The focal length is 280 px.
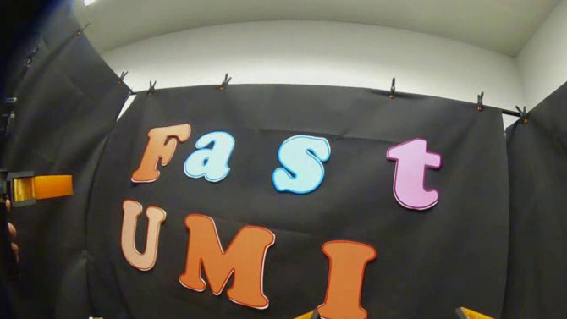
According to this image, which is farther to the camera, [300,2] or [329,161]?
[300,2]

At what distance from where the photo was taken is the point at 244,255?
0.75m

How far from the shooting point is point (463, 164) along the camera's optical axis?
69.7cm

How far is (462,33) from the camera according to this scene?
1739 mm

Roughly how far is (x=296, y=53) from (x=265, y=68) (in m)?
0.28

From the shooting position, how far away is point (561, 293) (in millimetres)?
282

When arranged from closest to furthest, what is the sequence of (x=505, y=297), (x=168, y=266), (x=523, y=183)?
(x=505, y=297), (x=523, y=183), (x=168, y=266)

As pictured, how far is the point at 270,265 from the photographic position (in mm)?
717

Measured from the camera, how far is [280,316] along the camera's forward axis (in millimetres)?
643

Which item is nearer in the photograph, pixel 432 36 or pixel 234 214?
pixel 234 214

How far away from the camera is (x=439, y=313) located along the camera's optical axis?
508 millimetres

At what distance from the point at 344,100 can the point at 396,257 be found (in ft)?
2.17

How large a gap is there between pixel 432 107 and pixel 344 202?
1.691 ft

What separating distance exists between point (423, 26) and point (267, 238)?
7.398 feet

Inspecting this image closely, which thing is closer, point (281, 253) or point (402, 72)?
point (281, 253)

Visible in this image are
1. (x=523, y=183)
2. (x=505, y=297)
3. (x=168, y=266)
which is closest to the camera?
(x=505, y=297)

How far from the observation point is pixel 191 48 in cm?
235.2

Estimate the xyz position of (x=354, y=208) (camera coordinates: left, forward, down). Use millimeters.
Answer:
(-194, 721, 155)

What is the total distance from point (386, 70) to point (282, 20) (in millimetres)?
1194

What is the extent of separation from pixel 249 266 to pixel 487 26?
2.48m

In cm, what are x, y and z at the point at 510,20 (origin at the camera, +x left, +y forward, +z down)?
(-158.2, 133.0, -139.5)

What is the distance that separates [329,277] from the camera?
25.64 inches

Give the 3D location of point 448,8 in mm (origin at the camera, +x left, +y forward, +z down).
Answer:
(-1124, 1574, -1455)
